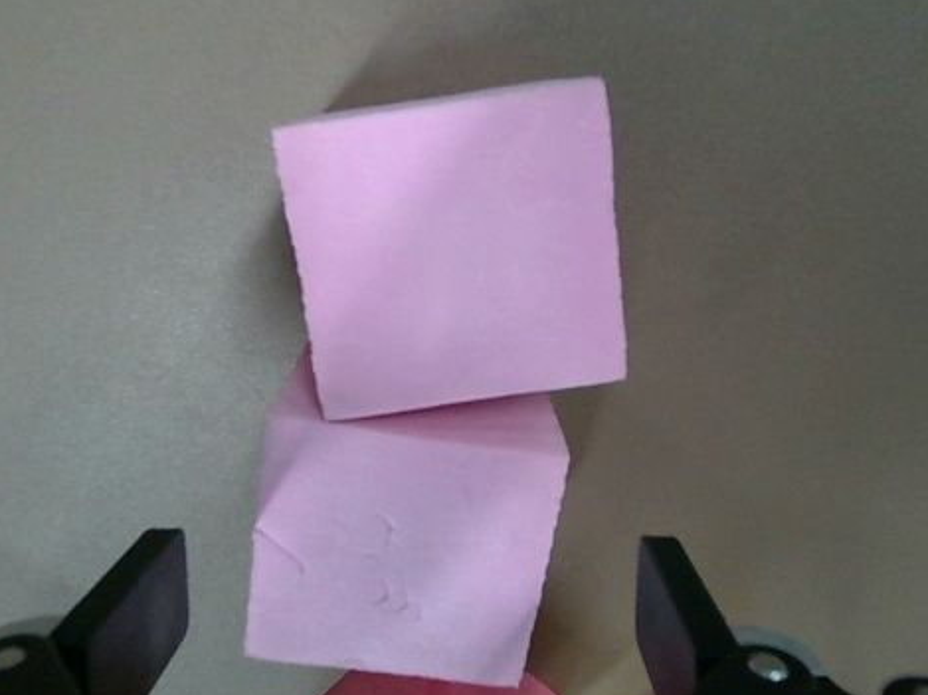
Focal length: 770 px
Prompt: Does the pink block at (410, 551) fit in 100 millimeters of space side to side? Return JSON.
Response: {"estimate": true}

